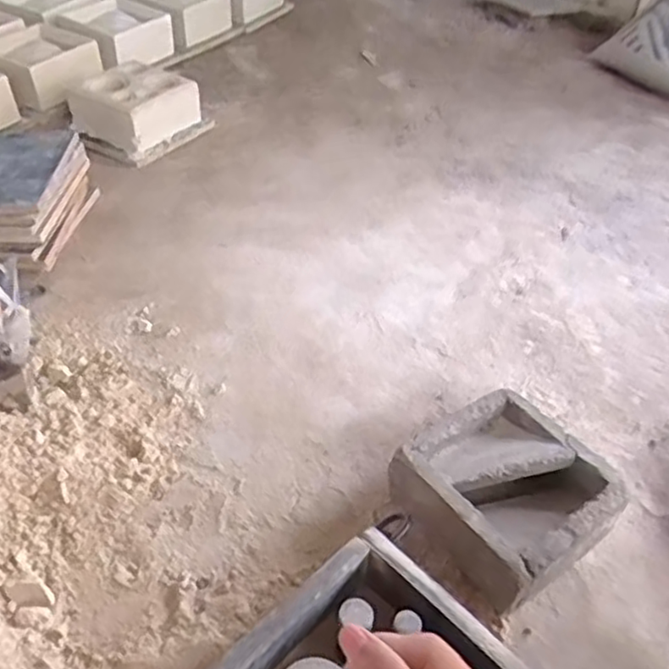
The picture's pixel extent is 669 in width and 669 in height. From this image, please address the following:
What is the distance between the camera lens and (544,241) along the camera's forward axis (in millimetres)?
1227

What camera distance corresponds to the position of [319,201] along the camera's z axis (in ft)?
4.062

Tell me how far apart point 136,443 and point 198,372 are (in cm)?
14.3

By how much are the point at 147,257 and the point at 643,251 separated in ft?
2.970

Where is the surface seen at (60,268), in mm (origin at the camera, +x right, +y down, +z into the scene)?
(-454, -110, 1093)

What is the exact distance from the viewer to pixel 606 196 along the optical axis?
4.515 feet

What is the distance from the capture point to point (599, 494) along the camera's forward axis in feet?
2.426

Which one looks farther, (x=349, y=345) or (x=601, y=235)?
(x=601, y=235)

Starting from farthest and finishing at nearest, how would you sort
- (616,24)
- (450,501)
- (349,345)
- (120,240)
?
1. (616,24)
2. (120,240)
3. (349,345)
4. (450,501)

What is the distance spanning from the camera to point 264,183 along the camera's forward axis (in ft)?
4.224

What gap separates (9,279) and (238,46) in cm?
97.6

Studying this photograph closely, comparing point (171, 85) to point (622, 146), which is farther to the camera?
point (622, 146)

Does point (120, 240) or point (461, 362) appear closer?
point (461, 362)

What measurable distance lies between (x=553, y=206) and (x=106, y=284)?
0.853 metres

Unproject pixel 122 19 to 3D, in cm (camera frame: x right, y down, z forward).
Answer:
(-50.4, -75.0, 156.9)

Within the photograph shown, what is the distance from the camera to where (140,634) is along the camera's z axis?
69.4 centimetres

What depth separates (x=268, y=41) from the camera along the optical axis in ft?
5.595

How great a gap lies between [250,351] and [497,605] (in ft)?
1.581

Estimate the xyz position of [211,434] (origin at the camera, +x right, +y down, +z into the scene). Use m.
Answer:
(-0.166, 0.134, 0.888)

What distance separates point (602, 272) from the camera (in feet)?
3.863

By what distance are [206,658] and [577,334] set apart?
2.389 ft

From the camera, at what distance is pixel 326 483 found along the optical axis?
2.758 feet

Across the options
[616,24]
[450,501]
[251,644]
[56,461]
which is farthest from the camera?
[616,24]
